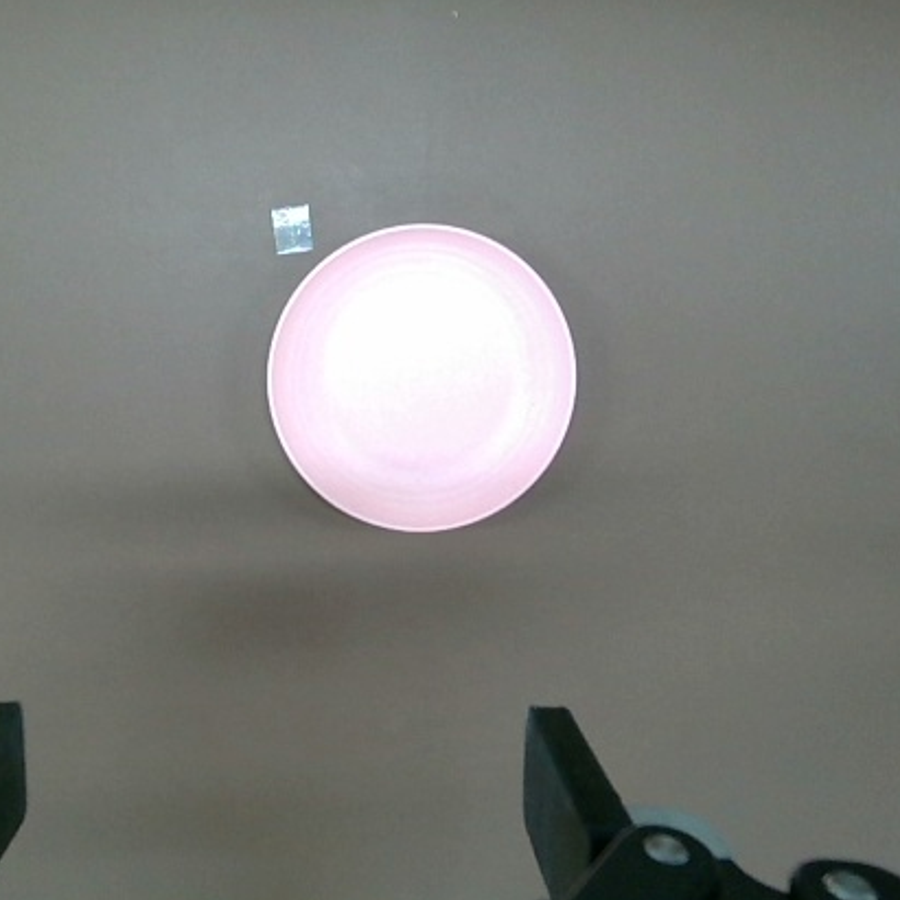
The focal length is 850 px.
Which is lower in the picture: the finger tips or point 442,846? point 442,846
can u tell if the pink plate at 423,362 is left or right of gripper right
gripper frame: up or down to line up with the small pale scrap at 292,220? up
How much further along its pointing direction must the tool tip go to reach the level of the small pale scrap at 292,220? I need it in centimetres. 40.8
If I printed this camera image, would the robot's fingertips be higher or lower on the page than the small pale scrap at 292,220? lower
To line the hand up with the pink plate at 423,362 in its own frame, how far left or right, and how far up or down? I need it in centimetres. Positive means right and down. [7.0, -5.5]
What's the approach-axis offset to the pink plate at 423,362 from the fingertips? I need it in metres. 0.399
